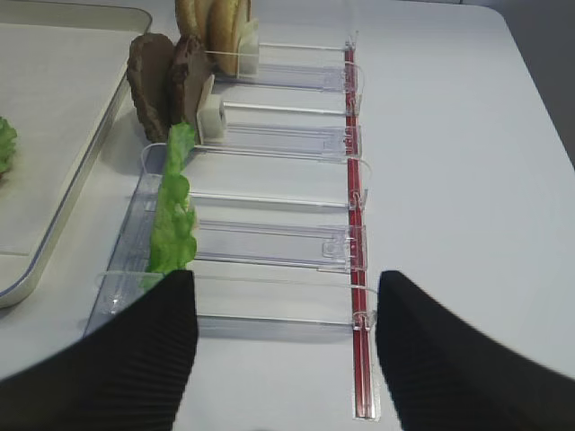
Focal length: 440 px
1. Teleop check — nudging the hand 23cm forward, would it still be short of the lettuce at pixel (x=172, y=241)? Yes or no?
no
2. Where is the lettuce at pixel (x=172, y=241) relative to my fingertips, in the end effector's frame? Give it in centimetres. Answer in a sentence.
The hand-frame displacement from the fingertips to the lettuce at pixel (x=172, y=241) is 6.9cm to the left, 5.1cm down and 13.1cm forward.
